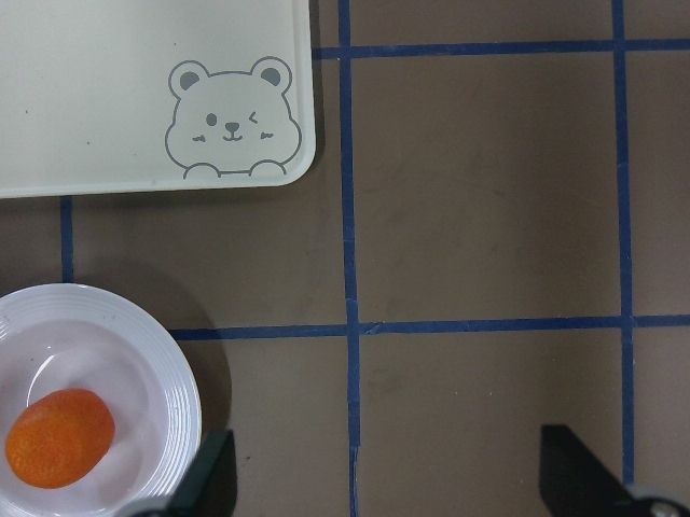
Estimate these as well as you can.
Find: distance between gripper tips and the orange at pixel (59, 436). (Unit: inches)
12.5 in
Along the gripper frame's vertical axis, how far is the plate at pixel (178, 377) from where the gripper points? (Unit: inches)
down by 2.6 in
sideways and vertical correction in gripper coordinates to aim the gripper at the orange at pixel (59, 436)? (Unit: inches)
left by 8.9 in, down by 3.8 in
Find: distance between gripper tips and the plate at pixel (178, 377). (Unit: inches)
11.5 in
